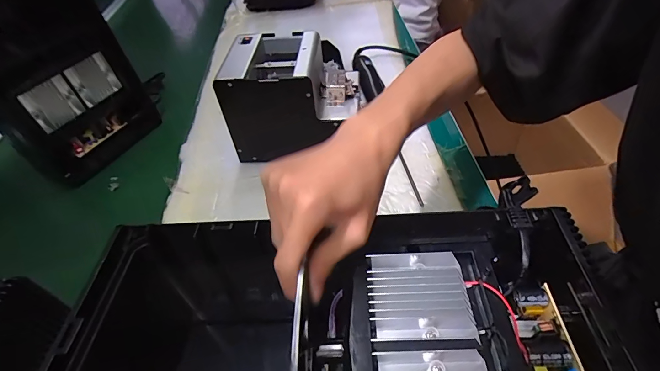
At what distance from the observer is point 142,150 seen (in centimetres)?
64.4

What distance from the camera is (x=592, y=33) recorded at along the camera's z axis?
27.3 cm

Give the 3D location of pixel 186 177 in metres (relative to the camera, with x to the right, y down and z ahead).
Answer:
(-0.210, -0.011, 0.530)

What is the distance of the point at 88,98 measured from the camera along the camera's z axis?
59.7cm

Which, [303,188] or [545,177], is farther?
[545,177]

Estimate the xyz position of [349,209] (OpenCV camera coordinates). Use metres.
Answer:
(0.013, 0.016, 0.233)

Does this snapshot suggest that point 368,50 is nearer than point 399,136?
No

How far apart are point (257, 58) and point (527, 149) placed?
115.9cm

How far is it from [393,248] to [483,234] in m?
0.08

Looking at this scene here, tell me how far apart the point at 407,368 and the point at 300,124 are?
1.129 ft

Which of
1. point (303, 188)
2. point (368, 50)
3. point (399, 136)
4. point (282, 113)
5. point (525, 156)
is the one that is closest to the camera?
point (303, 188)

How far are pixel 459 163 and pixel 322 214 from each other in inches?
14.25

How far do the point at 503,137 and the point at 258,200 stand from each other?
3.604 ft

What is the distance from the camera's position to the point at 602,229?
0.88 metres

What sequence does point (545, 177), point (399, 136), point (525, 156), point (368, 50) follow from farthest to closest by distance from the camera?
point (525, 156) → point (545, 177) → point (368, 50) → point (399, 136)

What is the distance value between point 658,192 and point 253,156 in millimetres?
447

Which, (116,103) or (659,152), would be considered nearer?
(659,152)

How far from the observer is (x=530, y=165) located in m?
1.33

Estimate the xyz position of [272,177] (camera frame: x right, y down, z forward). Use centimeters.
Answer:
(-3.9, -0.6, 24.4)

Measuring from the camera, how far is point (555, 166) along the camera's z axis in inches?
51.71

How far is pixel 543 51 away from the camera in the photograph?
0.978 ft

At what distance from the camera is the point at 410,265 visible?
0.29 meters

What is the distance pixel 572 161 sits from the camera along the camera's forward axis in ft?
4.21
